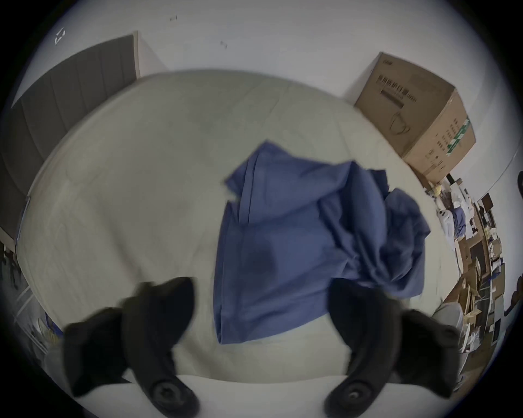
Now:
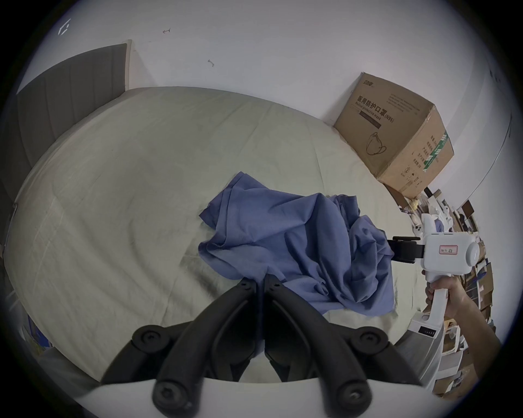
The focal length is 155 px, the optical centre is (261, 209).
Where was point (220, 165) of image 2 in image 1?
[243, 136]
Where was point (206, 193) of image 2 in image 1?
[229, 162]
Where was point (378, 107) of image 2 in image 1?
[399, 87]
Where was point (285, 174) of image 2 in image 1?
[311, 146]
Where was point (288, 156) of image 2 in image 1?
[312, 128]
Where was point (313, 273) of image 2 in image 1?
[347, 247]
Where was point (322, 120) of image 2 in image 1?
[342, 98]
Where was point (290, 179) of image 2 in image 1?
[317, 150]
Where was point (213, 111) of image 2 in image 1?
[231, 88]
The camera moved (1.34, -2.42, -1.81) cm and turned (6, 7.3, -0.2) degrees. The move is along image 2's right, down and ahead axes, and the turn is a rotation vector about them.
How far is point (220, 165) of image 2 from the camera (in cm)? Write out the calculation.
In image 1: (243, 136)
Lens distortion: too large to triangulate
Depth ≈ 30.5 cm
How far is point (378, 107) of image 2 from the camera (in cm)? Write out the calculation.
In image 1: (399, 87)
Lens distortion: too large to triangulate
Depth ≈ 57.1 cm
